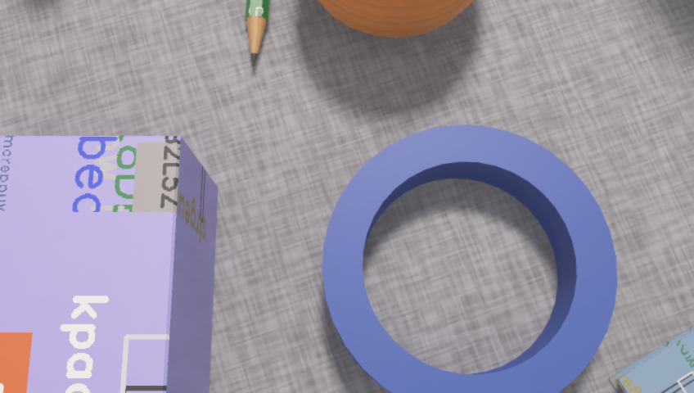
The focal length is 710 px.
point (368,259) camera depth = 27.7 cm
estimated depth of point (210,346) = 26.8 cm
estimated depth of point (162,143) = 21.9 cm
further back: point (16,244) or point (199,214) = Point (199,214)
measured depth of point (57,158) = 21.8 cm
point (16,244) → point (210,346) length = 8.4 cm
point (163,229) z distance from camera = 21.2 cm
